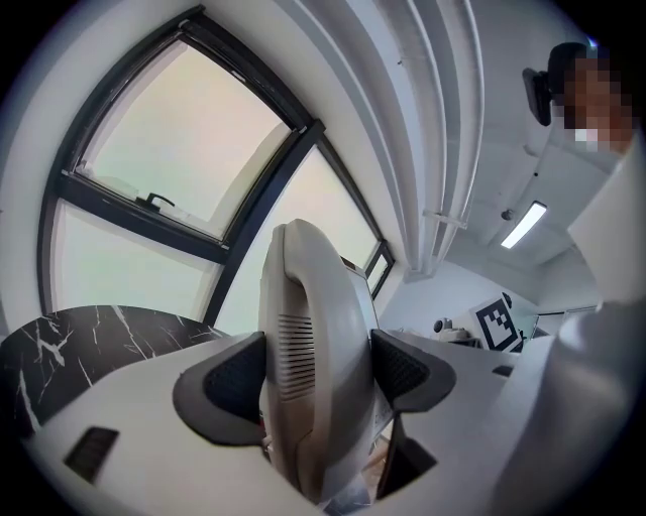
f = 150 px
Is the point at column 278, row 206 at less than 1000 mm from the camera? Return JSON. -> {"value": true}
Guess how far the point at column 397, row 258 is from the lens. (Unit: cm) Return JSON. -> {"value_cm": 248.2}
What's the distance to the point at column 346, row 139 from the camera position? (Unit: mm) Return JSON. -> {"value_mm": 742}
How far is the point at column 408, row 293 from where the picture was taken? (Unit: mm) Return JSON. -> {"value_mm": 3025}
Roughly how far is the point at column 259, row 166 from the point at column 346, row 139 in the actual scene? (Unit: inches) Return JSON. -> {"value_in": 20.2}
